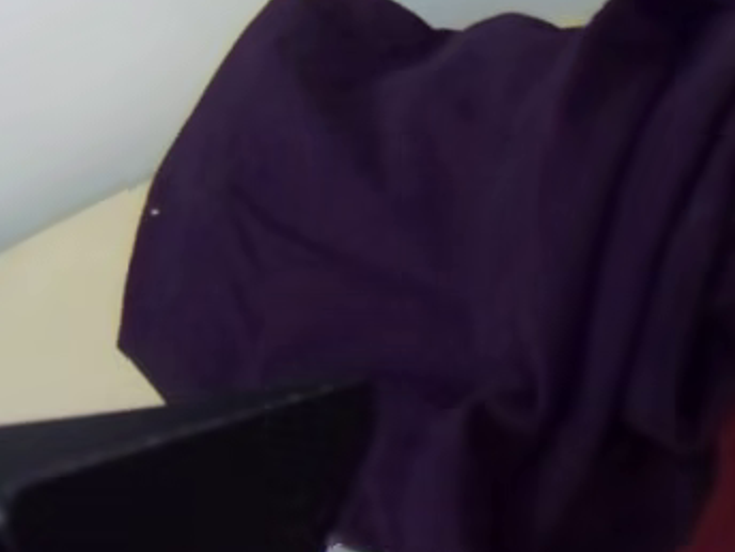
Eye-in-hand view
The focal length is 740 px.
Estimate how far from the lens the surface at (x=105, y=193) is. Round it.
30 inches

Tell me the distance between the camera and the surface at (x=105, y=388). Round it.
22 inches

is the surface at (x=186, y=9) further away than 60 inches from cam
no

What distance separates the surface at (x=33, y=508) from the camera? Round it.
2 inches

Can you estimate how far the surface at (x=105, y=388) is from the surface at (x=186, y=9)? Round it.
12 inches

Are the camera and the surface at (x=285, y=482) separated by more than 7.4 inches?
no

Find the distance between the surface at (x=75, y=58) and the camera. Round it.
24 inches

The surface at (x=353, y=420) is less than 2.5 inches from camera, true?
no

